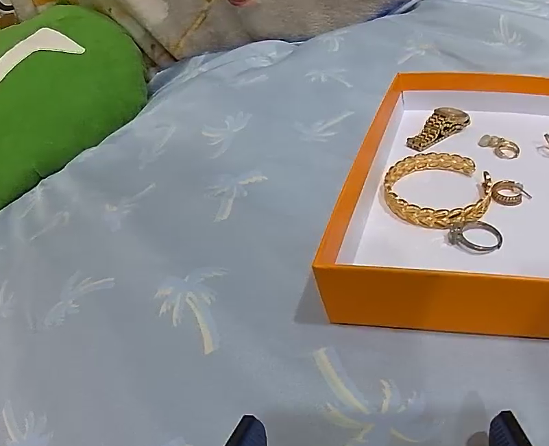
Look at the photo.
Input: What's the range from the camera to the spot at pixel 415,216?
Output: 193 mm
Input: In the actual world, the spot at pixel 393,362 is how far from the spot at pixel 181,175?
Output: 220 mm
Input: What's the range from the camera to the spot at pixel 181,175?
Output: 308 mm
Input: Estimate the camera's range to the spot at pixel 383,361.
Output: 140 mm
